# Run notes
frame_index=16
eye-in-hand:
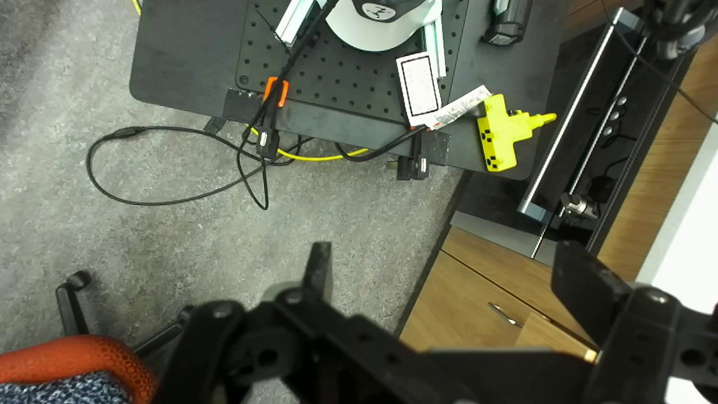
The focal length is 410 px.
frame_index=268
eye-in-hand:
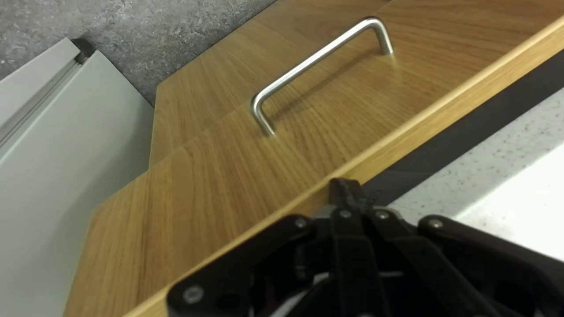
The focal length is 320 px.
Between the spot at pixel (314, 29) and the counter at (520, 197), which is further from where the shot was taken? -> The spot at pixel (314, 29).
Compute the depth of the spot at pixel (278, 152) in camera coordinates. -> Approximately 8.9 in.
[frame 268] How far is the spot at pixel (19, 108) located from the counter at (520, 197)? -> Approximately 21.8 in.
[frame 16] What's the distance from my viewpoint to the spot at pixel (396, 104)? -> Approximately 23.9 in.
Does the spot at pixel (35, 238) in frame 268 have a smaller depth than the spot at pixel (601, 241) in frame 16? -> Yes.
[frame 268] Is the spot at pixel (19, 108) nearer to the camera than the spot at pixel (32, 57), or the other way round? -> The spot at pixel (19, 108).
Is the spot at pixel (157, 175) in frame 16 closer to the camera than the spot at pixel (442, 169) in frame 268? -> No.
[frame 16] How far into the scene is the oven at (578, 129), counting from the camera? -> Approximately 31.5 in.
